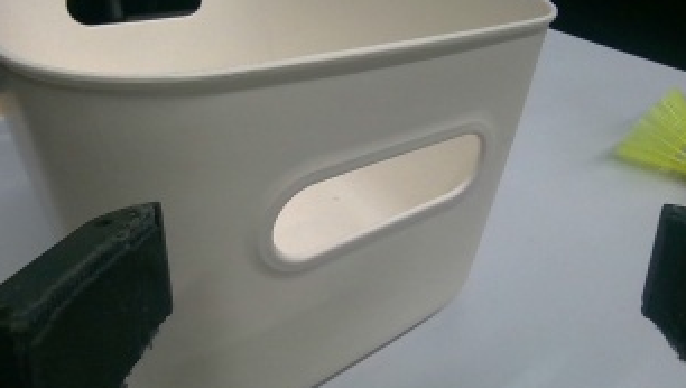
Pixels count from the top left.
Input: Is it more than 20 cm from the camera to pixel <182, 66>?
A. No
B. Yes
Output: B.
Input: For pixel <274, 43> and pixel <364, 95>, how much farther from the camera is the first?
A. 10.5 cm
B. 21.1 cm
C. 5.2 cm
D. 2.6 cm
Output: B.
Input: how far between pixel <115, 70> and pixel <364, 95>
A. 38.4 cm
B. 25.2 cm
Output: B.
Input: Checking: how far is pixel <673, 250> from my camera right now?
A. 7.3 cm
B. 1.6 cm
C. 3.4 cm
Output: A.
